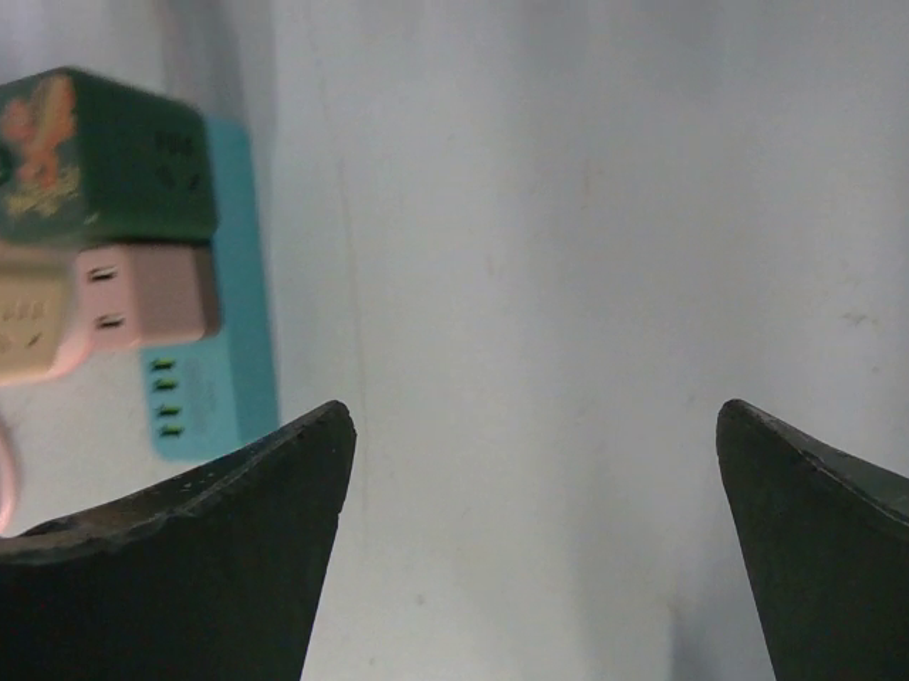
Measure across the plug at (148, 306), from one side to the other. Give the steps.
Real span ≈ 3.8 cm
Edges: (142, 245), (153, 345)
Span in pixels = √((153 − 142)² + (345 − 245)²) = 101 px
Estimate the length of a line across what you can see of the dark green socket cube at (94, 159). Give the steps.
Real span ≈ 5.9 cm
Edges: (91, 74), (97, 244)
Span in pixels = √((97 − 91)² + (244 − 74)²) = 170 px
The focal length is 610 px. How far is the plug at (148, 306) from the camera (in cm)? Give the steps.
Depth = focal length × real span / span in pixels = 610 × 3.8 / 101 = 23.0 cm
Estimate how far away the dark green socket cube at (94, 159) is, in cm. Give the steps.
Depth = focal length × real span / span in pixels = 610 × 5.9 / 170 = 21.2 cm
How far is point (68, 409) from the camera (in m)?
0.332
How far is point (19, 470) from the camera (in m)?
0.343
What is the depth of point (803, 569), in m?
0.100
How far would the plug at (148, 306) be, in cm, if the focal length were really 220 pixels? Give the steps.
Depth = focal length × real span / span in pixels = 220 × 3.8 / 101 = 8.3 cm
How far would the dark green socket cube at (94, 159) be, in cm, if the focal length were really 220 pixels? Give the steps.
Depth = focal length × real span / span in pixels = 220 × 5.9 / 170 = 7.6 cm
